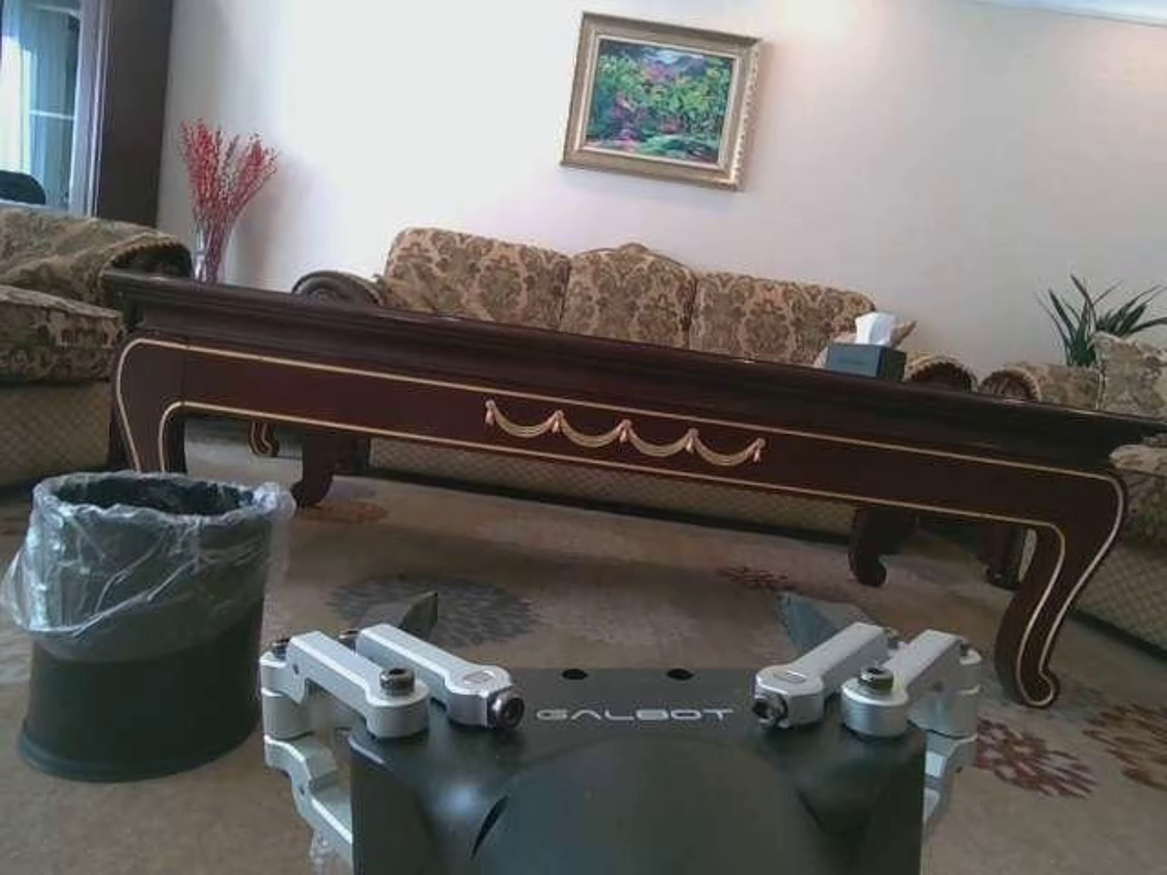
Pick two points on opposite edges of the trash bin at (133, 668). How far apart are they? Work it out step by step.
Real size ≈ 32.7 cm
Endpoints: (122, 780), (154, 475)
Size in pixels = √((154 − 122)² + (780 − 475)²) = 307 px
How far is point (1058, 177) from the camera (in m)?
3.079
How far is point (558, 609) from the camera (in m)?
1.333
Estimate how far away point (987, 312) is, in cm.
313.0
